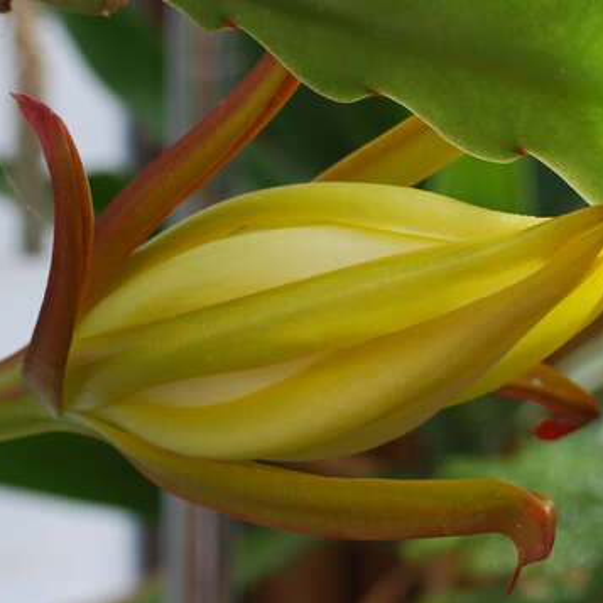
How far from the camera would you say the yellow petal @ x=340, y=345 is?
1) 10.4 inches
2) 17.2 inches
1
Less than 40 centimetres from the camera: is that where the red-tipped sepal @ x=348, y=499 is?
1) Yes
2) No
1
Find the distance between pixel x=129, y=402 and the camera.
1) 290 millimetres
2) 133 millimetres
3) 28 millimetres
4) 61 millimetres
1
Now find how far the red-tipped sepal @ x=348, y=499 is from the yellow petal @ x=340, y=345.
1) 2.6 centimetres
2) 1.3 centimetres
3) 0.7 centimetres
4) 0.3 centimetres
1
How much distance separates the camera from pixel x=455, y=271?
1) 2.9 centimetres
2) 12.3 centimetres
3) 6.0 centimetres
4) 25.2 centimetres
4
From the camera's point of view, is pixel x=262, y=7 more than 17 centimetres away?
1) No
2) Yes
2
